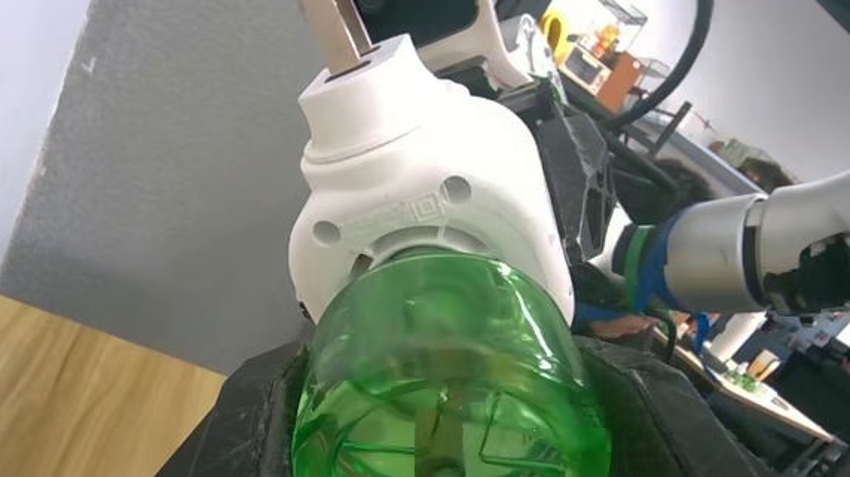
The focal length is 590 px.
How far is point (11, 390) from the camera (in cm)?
39.4
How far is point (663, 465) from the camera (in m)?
0.06
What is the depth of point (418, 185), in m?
0.10
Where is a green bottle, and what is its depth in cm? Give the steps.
Position in the image: (452, 442)
Edges: (295, 467), (580, 361)
Span in the image = sqrt((580 - 295)^2 + (467 - 361)^2) = 304 px
Real span: about 4.2 cm
Depth = focal length * real span / span in the image = 590 * 4.2 / 304 = 8.2 cm
